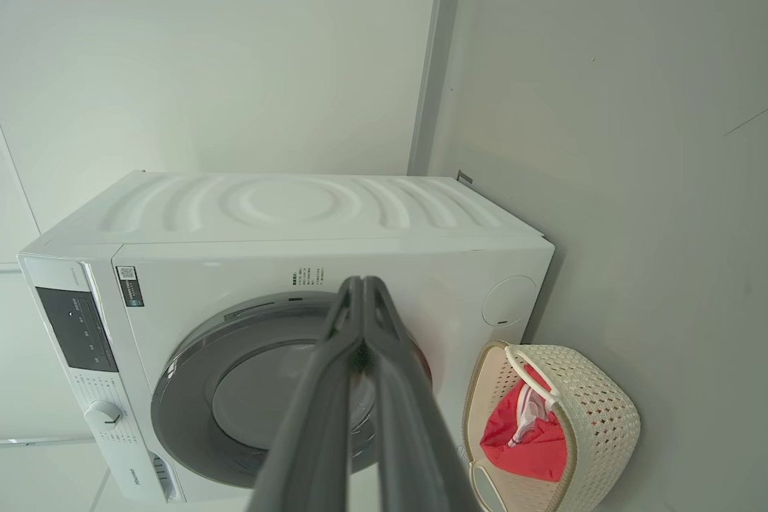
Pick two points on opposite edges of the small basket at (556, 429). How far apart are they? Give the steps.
Physical size ≈ 29.4 cm
Endpoints: (463, 423), (638, 436)
Apparent size = √((638 - 463)² + (436 - 423)²) = 175 px
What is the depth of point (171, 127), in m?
0.928
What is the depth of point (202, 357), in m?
0.535
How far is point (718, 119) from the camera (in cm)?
39.0
